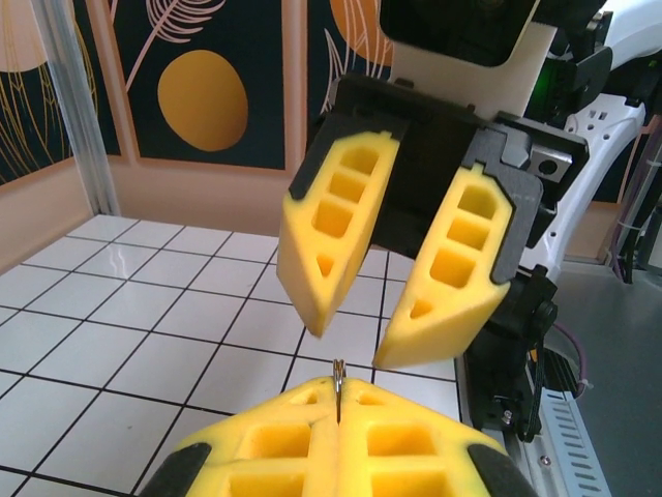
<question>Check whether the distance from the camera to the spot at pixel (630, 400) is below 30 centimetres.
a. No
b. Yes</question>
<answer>a</answer>
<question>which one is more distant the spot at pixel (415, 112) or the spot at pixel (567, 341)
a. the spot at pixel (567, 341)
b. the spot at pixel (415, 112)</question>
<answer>a</answer>
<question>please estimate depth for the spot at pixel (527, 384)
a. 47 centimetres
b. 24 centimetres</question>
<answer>a</answer>
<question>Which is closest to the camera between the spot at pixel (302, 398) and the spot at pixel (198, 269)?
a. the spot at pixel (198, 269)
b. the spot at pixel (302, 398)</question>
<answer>b</answer>
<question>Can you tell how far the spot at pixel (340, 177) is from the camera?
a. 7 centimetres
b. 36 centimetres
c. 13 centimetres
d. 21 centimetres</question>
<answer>c</answer>
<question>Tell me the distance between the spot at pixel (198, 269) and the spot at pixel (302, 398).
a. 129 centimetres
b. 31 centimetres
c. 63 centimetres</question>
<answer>c</answer>
